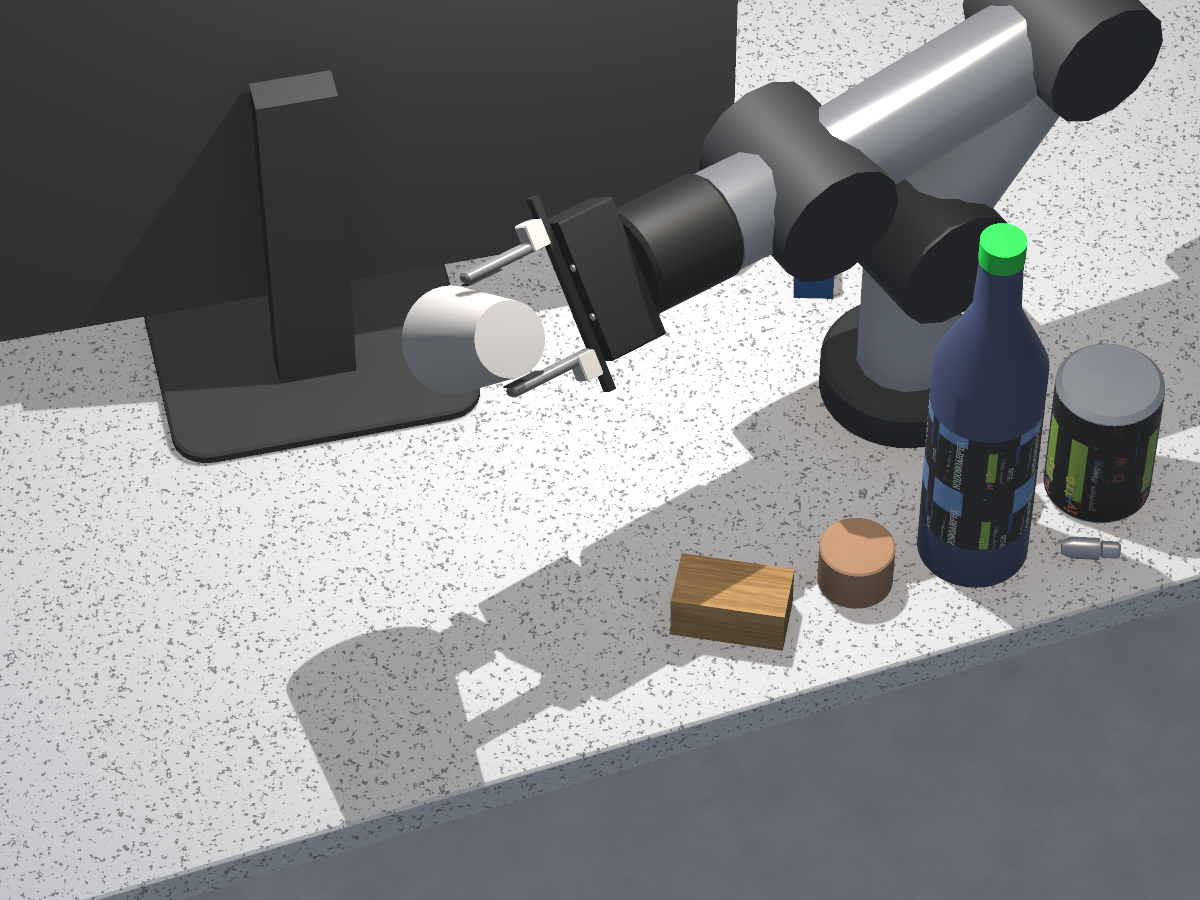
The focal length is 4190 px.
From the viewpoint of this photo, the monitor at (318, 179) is 9.2 feet away.
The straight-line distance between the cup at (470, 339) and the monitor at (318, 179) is 0.8 feet.
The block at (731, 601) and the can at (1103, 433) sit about 0.9 feet from each other.
